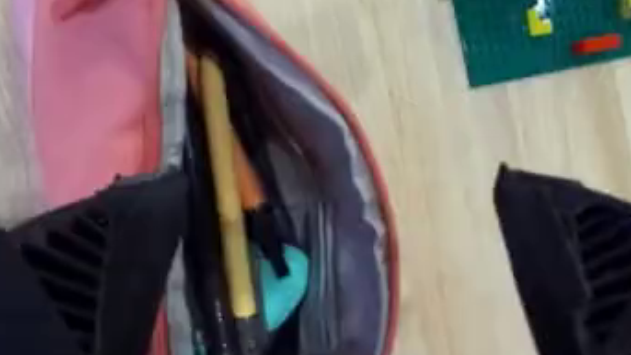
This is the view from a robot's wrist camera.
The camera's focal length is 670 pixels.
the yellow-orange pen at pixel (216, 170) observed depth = 286 mm
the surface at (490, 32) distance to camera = 390 mm
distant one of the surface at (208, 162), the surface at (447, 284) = the surface at (447, 284)
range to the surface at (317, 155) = 265 mm
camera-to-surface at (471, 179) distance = 385 mm
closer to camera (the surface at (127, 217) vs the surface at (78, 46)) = the surface at (127, 217)
